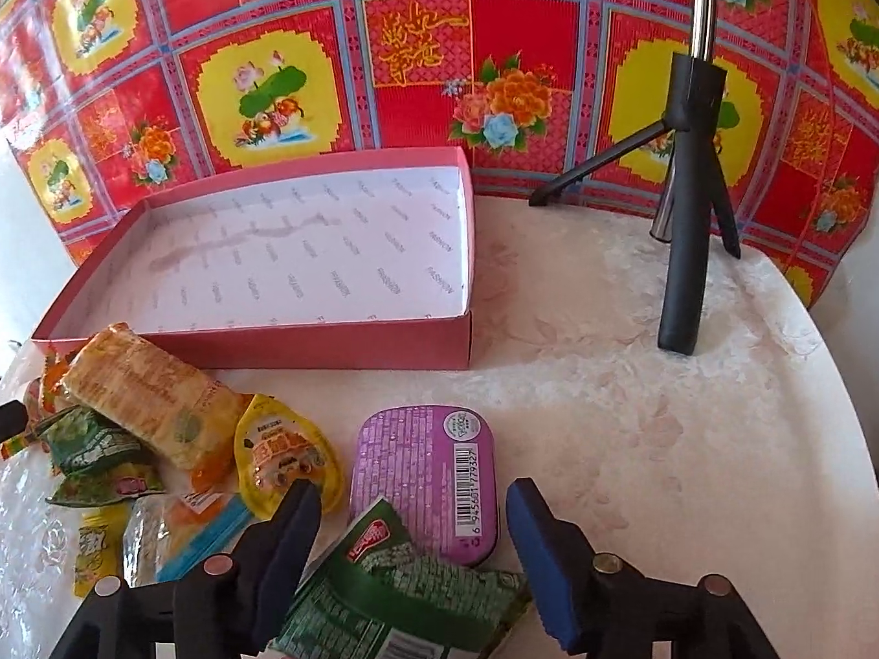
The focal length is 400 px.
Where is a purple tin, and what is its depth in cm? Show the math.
Position in the image: (426, 458)
Edge pixels: (352, 479), (495, 488)
Apparent span = √((495 - 352)² + (488 - 479)²) = 143 px
Real span ≈ 4.6 cm
Distance from the camera = focal length · real span / apparent span = 400 · 4.6 / 143 = 12.9 cm
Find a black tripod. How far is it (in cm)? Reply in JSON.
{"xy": [692, 175], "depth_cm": 14.0}
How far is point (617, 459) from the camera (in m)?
0.137
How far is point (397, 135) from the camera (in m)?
0.234
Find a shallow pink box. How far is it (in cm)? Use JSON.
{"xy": [333, 259], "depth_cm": 21.7}
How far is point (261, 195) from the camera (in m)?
0.268
